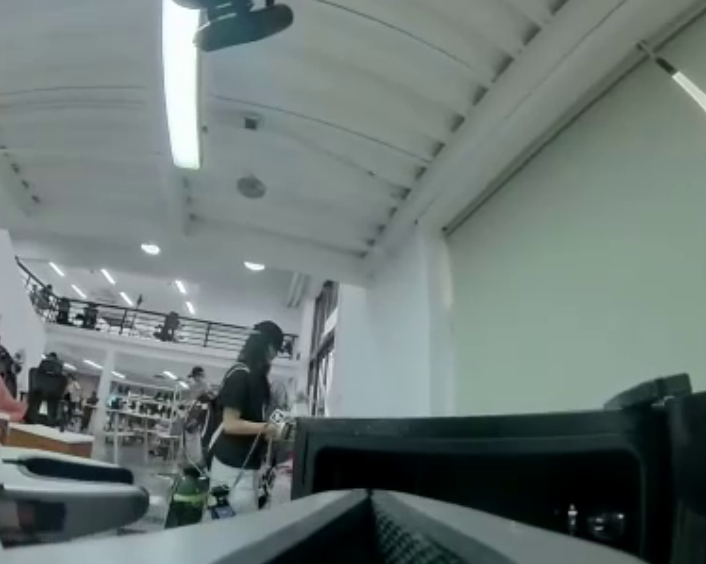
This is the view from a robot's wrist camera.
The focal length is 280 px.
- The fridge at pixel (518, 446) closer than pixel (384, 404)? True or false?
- true
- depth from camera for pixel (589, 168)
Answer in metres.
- approx. 1.129 metres
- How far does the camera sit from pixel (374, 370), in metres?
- approx. 2.421 metres
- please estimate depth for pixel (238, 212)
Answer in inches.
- approx. 105.7 inches
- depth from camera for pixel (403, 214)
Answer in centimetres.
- approx. 247.2 centimetres
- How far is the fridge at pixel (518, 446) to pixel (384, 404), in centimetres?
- approx. 207.2 centimetres
